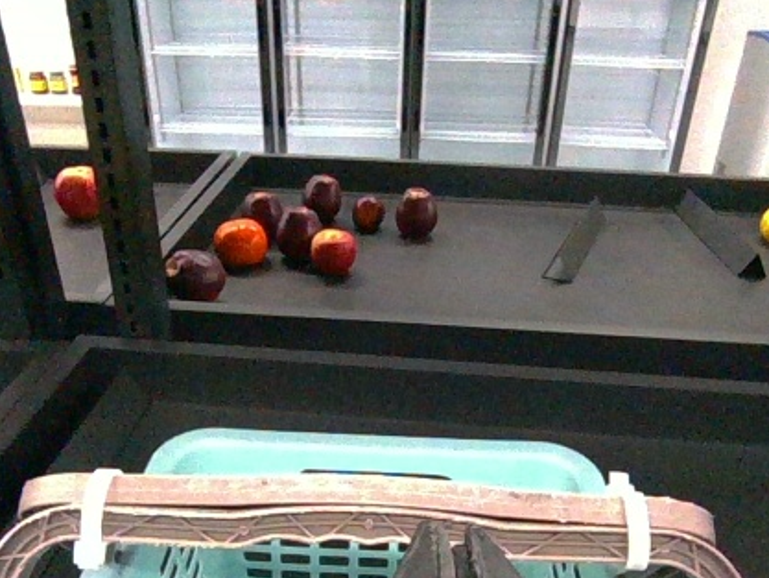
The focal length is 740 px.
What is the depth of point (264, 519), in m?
0.27
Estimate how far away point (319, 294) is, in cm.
117.0
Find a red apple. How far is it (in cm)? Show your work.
Pixel: (334, 246)
Edge pixels: (334, 229), (334, 276)
Apparent size = 276 - 229 = 47 px
Real size ~ 7.5 cm
Distance from the camera = focal length * real size / apparent size = 740 * 7.5 / 47 = 118.1 cm
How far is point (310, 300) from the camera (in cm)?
114.7
